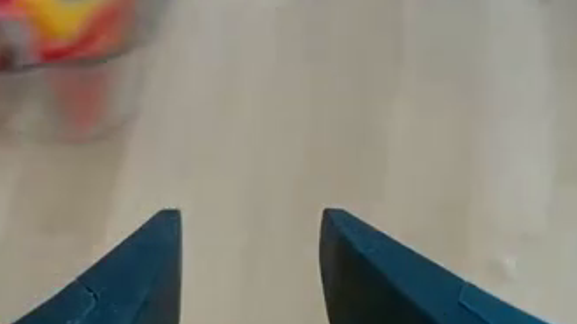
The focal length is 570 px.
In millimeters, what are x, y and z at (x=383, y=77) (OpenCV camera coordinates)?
(54, -50, 347)

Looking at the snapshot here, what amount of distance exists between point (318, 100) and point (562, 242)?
15.5 centimetres

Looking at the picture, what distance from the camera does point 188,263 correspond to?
0.943 feet

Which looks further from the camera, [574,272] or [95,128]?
[574,272]

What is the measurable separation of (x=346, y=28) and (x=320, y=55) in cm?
2.6

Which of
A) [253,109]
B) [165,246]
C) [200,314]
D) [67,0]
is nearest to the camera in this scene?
[165,246]

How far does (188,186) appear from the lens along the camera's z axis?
0.300m

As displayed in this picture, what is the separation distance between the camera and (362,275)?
0.087 m

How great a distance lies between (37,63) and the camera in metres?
0.272

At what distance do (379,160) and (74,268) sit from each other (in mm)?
175

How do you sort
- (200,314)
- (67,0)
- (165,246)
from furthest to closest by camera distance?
(200,314), (67,0), (165,246)

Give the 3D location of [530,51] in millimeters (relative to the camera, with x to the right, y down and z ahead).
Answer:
(148, -69, 377)

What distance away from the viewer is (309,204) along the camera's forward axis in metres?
0.314

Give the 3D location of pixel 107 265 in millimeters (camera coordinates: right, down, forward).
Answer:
(-25, 15, 78)

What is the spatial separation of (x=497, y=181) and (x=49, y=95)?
255 mm

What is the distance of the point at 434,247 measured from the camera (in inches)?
12.71

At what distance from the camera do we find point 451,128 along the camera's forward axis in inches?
13.66

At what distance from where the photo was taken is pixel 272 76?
1.087 ft

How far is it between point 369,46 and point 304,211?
0.366 ft

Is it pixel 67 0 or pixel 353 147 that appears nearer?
pixel 67 0

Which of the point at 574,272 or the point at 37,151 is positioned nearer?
the point at 37,151

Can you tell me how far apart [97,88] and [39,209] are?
0.074 metres

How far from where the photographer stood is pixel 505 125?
0.356 meters
